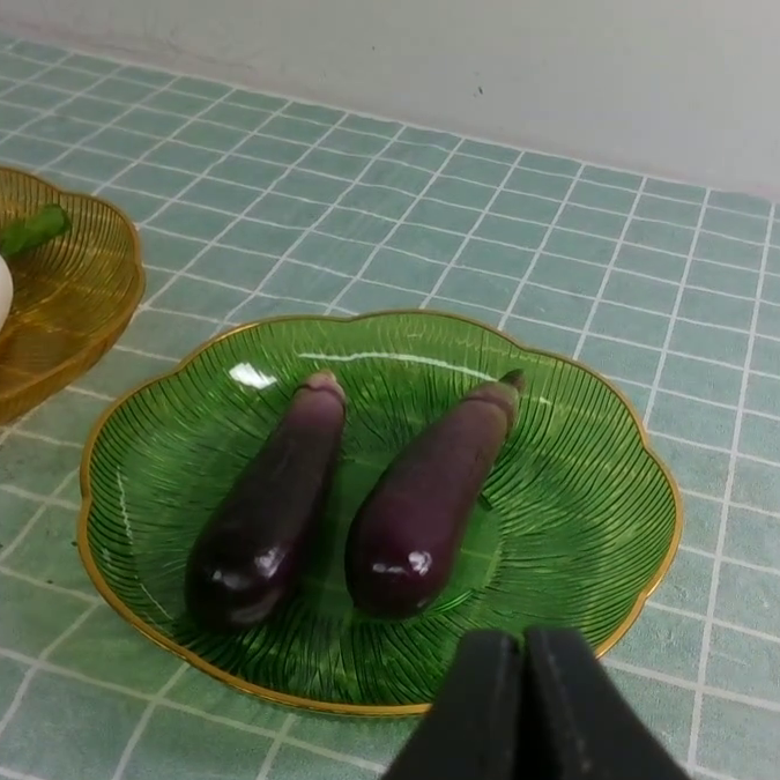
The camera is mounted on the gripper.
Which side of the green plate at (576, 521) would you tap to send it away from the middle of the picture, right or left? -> Left
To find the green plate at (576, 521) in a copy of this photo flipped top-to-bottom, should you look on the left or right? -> Right
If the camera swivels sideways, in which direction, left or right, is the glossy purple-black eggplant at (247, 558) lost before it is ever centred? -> Right
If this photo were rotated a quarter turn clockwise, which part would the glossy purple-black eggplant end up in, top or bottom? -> Top
